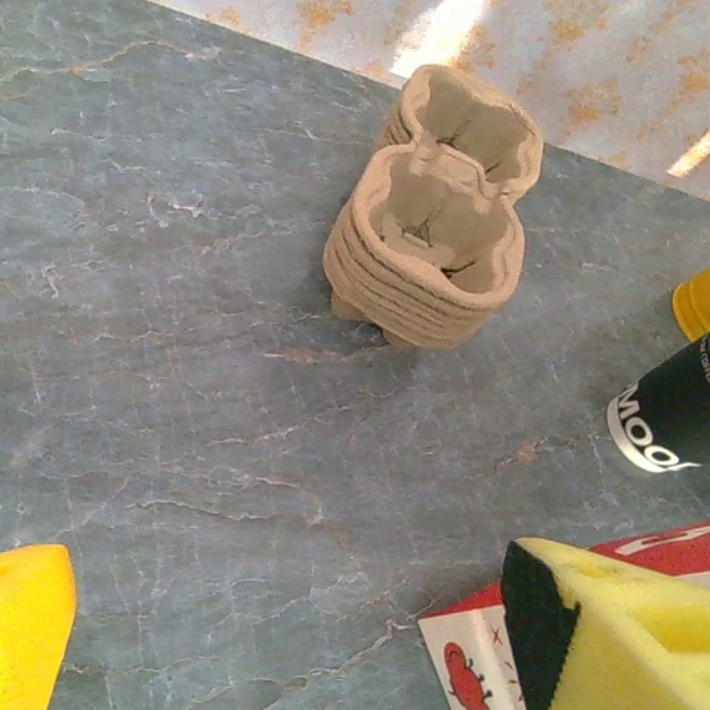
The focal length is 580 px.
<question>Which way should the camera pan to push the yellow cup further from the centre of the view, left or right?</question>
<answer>left</answer>
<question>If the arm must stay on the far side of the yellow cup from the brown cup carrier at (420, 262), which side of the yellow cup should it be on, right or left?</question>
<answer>right</answer>
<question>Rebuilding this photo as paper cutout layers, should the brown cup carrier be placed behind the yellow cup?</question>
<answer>no</answer>
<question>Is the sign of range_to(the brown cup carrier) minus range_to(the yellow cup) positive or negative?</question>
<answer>negative</answer>
